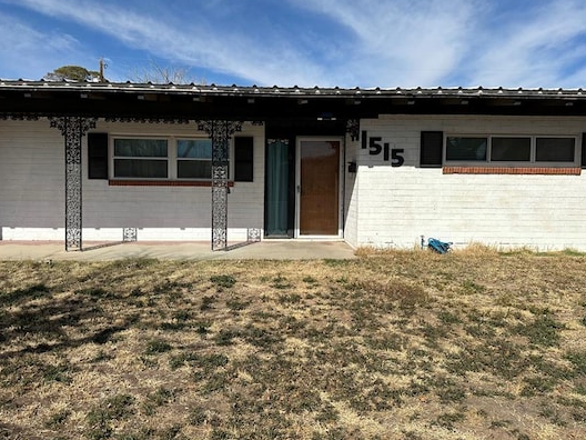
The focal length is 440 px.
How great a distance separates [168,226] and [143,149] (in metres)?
1.73

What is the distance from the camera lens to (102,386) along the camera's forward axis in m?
3.31

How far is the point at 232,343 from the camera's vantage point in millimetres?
4150

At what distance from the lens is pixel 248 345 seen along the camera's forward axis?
4.13 meters

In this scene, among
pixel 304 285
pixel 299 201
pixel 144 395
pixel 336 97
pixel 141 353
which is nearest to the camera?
pixel 144 395

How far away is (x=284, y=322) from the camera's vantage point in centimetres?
471

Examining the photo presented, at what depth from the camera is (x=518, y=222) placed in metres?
8.84

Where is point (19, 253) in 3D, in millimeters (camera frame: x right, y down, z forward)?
(-4923, 606, 7769)

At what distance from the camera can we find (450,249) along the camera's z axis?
28.5 ft

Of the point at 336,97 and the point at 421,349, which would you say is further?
the point at 336,97

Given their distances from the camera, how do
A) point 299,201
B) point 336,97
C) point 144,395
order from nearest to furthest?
point 144,395 → point 336,97 → point 299,201

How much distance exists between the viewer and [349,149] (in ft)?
31.1

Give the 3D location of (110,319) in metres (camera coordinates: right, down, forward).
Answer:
(-1.96, 1.06, 4.70)

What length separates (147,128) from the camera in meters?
9.09

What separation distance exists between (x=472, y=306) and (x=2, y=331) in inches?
203

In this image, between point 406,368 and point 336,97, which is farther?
point 336,97

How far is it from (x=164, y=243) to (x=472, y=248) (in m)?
6.20

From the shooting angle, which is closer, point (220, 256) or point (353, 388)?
point (353, 388)

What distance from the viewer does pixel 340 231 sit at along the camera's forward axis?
9.95m

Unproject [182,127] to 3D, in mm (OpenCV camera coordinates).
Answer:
(-2346, -1970, 9149)

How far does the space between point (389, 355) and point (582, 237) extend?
275 inches

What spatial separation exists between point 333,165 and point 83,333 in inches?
265

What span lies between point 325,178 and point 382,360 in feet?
20.8
